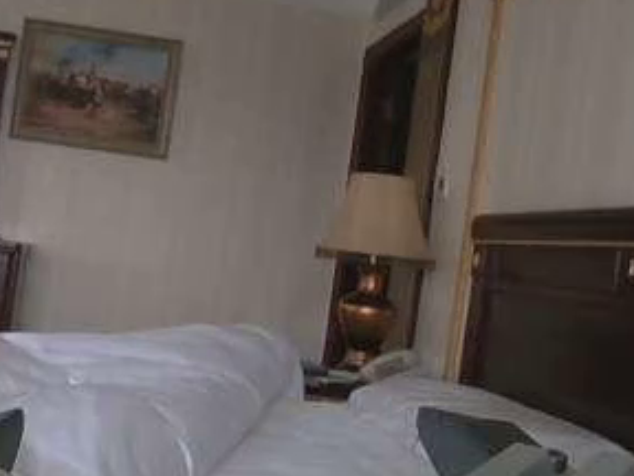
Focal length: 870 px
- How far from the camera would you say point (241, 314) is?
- 173.6 inches
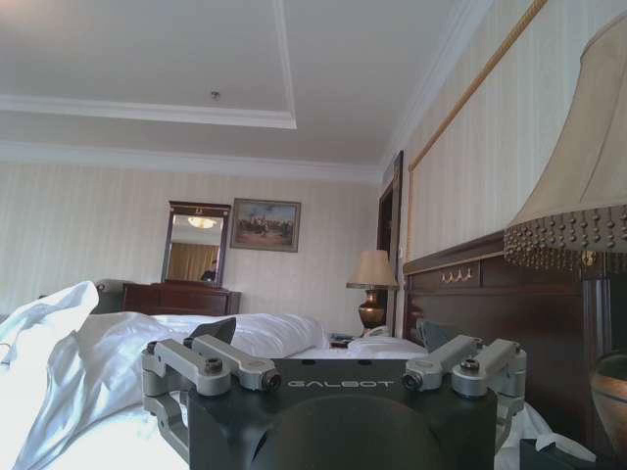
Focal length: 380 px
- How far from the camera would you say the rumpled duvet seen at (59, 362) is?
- 35.2 inches
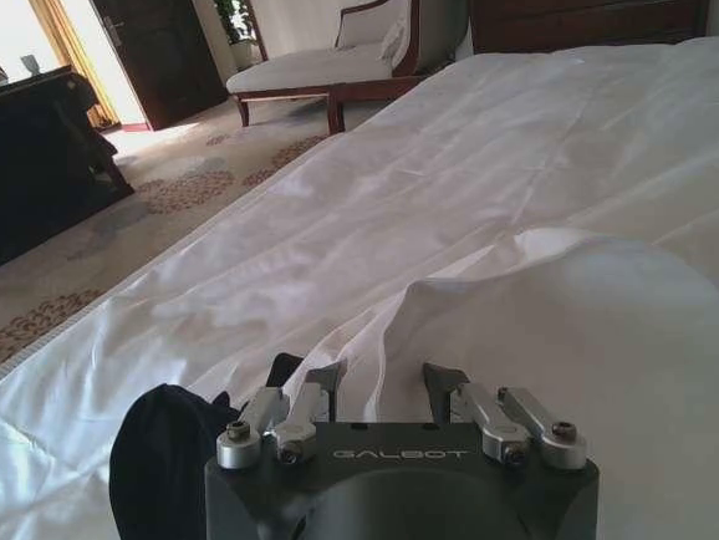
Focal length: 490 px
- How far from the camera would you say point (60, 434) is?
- 20.0 inches
